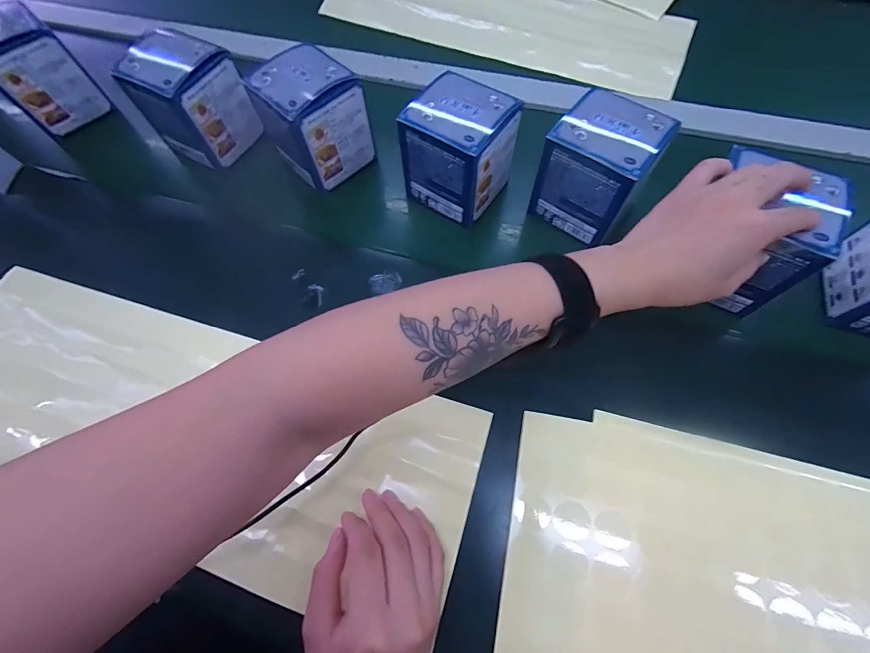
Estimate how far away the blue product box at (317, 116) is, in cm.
38.2
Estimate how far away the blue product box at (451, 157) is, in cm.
36.0
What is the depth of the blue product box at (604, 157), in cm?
34.3
